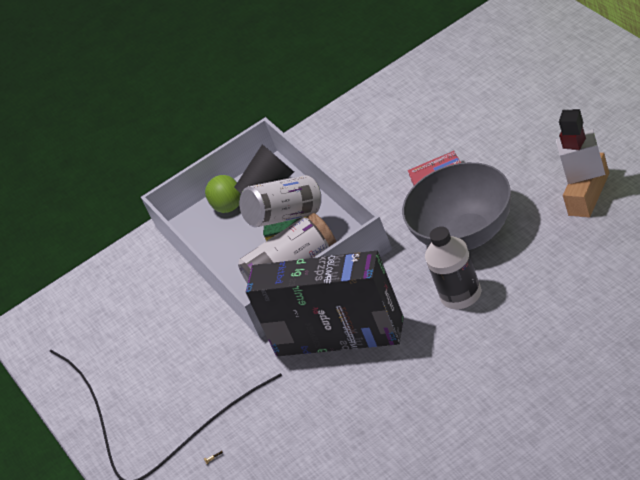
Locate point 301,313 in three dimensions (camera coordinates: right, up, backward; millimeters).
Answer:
(-28, -111, -2622)

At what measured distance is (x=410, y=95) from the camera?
3072mm

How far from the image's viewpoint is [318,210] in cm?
281.8

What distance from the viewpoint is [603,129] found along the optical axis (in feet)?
9.36

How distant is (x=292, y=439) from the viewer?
8.425ft

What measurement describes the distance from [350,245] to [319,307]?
175mm

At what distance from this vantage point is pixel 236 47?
464.2 cm

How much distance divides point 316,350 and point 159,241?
44.8 centimetres

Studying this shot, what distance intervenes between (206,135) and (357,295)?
188.9cm

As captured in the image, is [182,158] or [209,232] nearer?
[209,232]

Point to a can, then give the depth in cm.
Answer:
[280, 201], 275.9 cm

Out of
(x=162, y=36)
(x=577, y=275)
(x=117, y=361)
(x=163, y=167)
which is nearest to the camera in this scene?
(x=577, y=275)

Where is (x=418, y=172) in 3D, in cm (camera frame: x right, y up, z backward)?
(16.3, 11.2, -287.2)

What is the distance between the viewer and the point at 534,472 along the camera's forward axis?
2.39m

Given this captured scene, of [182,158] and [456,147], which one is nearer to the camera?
[456,147]

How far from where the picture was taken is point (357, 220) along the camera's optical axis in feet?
9.39

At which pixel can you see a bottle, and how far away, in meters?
[452, 270], 2.601 meters

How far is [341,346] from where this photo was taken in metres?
2.66

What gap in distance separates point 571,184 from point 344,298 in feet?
1.36
